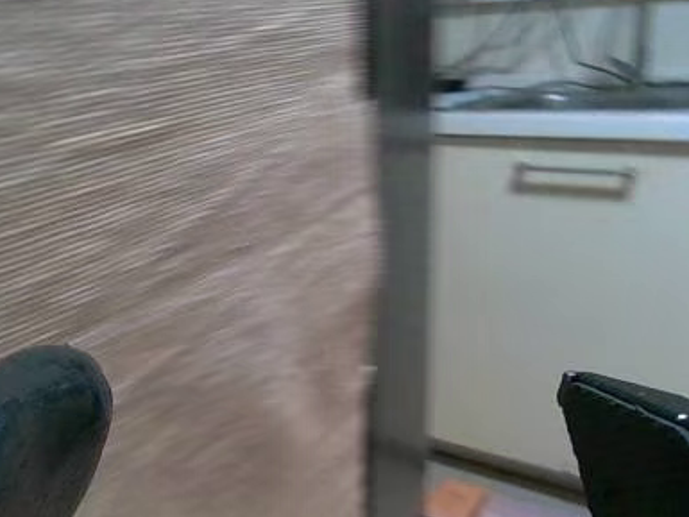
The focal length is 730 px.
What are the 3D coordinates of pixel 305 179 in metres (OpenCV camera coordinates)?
(-0.014, -0.026, 0.248)

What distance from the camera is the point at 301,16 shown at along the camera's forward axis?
23.5 cm

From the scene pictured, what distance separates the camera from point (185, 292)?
0.654ft

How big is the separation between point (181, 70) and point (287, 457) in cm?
14.4

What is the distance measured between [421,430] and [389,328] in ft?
0.320

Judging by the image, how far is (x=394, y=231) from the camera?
326 millimetres

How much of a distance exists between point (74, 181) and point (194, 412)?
81 millimetres

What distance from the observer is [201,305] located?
206mm

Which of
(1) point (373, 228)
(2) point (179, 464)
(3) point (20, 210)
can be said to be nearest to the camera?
(3) point (20, 210)

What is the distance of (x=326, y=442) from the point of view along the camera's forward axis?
29.0cm

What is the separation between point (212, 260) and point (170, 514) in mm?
76

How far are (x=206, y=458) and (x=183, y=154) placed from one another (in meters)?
0.093

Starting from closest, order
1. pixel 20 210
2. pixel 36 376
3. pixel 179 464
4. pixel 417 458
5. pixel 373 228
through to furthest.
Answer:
1. pixel 36 376
2. pixel 20 210
3. pixel 179 464
4. pixel 373 228
5. pixel 417 458

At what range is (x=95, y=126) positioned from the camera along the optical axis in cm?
16.5

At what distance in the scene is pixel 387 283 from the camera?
0.326 meters

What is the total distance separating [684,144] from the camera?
1087mm

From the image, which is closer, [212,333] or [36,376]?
[36,376]

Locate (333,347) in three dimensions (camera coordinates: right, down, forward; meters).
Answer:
(-0.004, 0.035, 0.284)

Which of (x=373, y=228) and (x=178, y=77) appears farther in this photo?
(x=373, y=228)

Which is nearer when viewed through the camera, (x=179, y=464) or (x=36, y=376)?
(x=36, y=376)

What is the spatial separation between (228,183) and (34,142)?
0.223 feet

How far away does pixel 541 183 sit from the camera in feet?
3.895

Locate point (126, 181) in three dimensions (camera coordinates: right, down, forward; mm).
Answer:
(-53, -19, 175)
